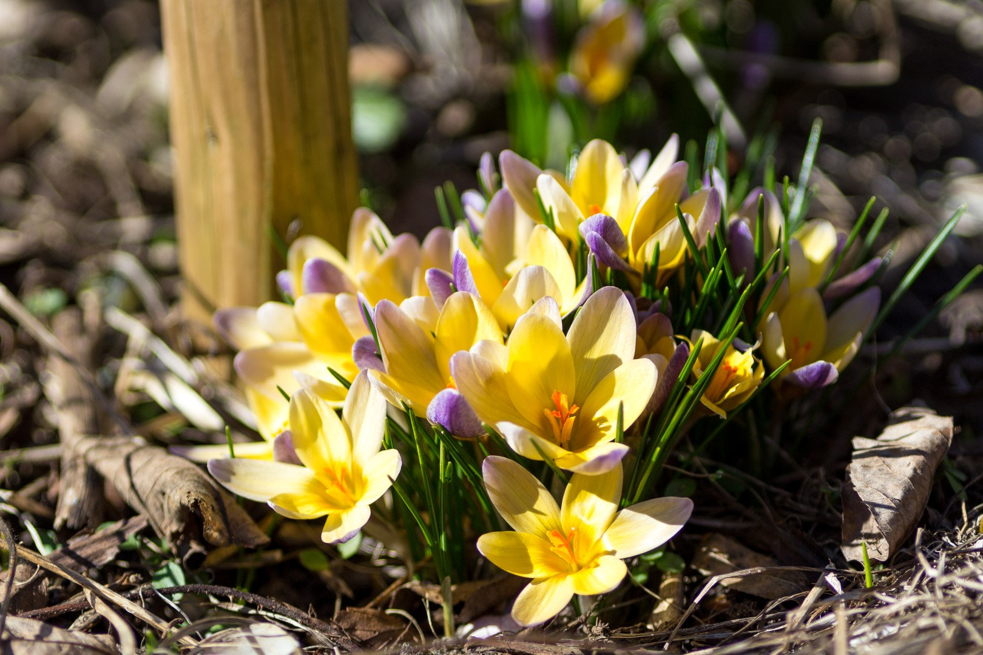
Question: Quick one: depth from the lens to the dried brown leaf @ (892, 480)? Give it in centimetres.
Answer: 30

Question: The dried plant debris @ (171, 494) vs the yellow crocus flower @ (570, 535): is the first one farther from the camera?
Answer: yep

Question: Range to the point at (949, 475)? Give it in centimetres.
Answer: 33

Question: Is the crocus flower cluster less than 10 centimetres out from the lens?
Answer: nope

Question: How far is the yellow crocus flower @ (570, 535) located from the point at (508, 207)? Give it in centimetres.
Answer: 10

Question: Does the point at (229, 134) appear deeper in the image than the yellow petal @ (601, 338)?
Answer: yep

